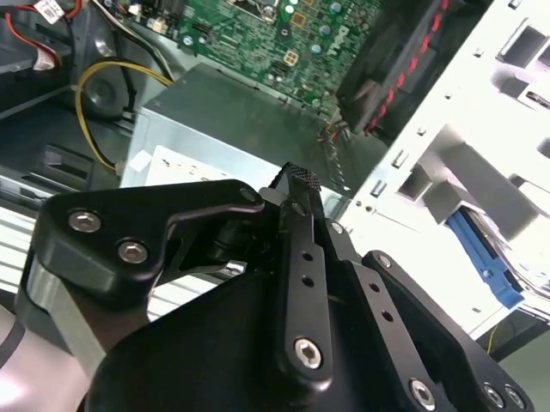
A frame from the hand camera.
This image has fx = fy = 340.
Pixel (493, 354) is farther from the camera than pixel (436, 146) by 58.1 in.
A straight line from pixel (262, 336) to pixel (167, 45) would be 12.5 in long.
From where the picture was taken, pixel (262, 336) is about 2.9 in away.
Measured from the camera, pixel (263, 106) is 11.9 in away.
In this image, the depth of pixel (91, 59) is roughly 12.8 in.
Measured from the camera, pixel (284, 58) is 12.1 in away.
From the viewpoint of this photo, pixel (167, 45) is 12.6 in away.
